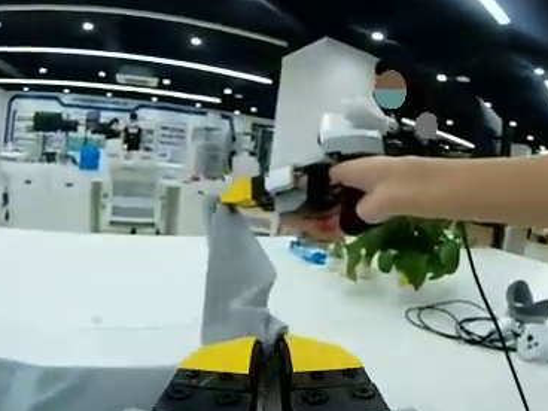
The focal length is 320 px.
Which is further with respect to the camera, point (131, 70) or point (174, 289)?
point (131, 70)

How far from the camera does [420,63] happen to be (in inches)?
141.31

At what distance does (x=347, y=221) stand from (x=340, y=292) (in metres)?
0.548

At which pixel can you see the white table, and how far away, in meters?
[55,279], 0.600 meters

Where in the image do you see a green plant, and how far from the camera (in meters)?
(405,246), 0.726 meters

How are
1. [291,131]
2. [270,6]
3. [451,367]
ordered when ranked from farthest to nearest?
[291,131] > [270,6] > [451,367]

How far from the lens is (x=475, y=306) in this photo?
0.726m

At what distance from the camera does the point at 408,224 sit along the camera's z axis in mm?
723

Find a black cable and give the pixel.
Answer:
(463, 322)

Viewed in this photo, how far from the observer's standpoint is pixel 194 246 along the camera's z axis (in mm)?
1046

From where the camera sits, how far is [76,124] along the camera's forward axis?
183.81 inches

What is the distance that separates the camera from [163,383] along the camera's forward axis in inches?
14.87

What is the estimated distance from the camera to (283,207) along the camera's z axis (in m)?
0.324

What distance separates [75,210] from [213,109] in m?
3.317

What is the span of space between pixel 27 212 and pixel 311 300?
2593 millimetres

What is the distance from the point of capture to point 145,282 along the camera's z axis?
2.305 feet

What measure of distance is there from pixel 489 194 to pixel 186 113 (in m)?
5.274

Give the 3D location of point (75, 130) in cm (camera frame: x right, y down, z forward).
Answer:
(-352.6, -128.9, 467.3)

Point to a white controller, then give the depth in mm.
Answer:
[533,331], 461 mm

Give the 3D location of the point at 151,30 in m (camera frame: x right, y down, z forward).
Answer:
(-1.823, -2.533, 3.861)

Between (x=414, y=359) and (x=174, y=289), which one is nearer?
(x=414, y=359)
